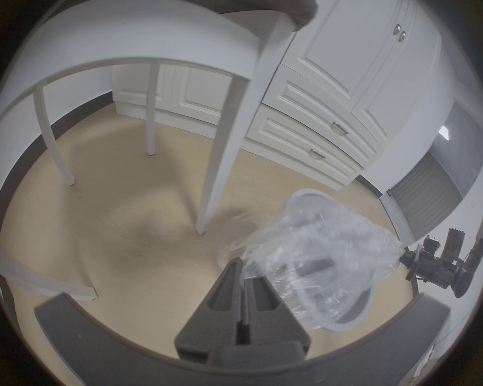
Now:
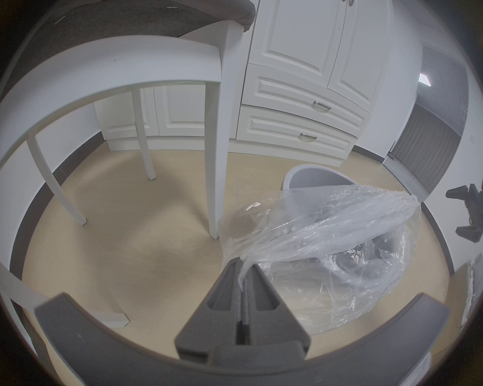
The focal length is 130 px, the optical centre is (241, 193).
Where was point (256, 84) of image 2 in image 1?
[282, 87]
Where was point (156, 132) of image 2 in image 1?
[168, 107]
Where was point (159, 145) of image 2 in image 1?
[167, 121]
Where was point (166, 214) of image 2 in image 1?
[156, 196]
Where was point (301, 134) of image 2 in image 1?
[311, 150]
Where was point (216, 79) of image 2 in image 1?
[248, 76]
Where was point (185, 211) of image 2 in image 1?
[175, 198]
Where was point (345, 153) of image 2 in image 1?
[347, 179]
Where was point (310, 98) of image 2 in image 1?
[331, 117]
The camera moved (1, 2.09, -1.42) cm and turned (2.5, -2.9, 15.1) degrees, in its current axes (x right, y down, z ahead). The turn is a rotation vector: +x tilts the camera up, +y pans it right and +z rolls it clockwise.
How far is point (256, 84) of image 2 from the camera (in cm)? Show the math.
Same point in image 1: (282, 87)
Lens distortion: too large to triangulate
Depth by eye ≈ 45.1 cm
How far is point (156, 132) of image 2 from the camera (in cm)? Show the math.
Same point in image 1: (168, 107)
Lens distortion: too large to triangulate
Depth by eye ≈ 56.1 cm
